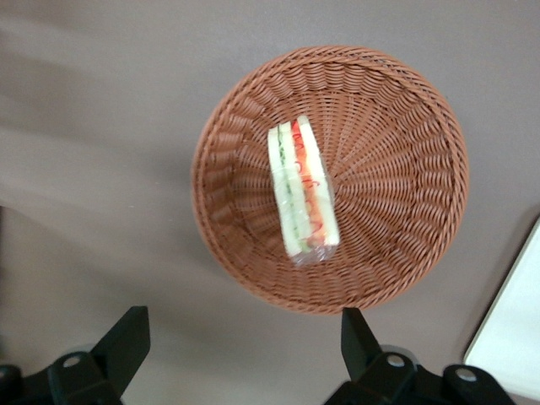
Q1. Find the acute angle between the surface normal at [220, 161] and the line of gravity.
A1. 61°

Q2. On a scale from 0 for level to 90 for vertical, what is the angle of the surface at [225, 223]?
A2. 57°

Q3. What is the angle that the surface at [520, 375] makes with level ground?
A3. 2°

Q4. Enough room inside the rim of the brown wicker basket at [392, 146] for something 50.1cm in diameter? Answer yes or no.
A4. no

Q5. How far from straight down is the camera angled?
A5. 15°

